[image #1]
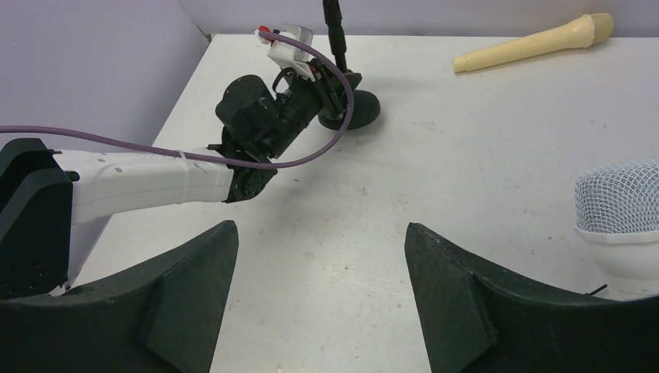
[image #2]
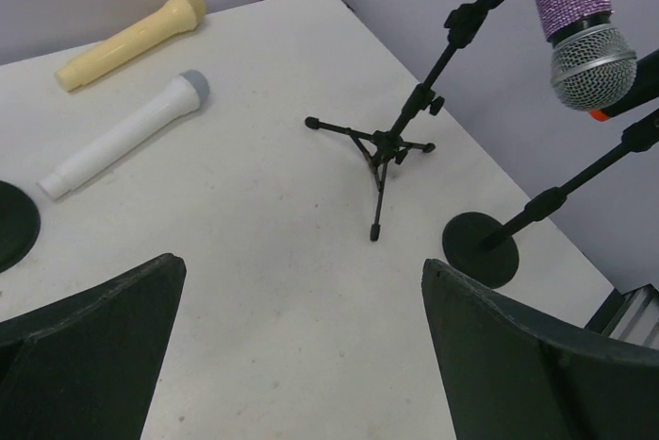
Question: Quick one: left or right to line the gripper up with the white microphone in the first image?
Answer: Right

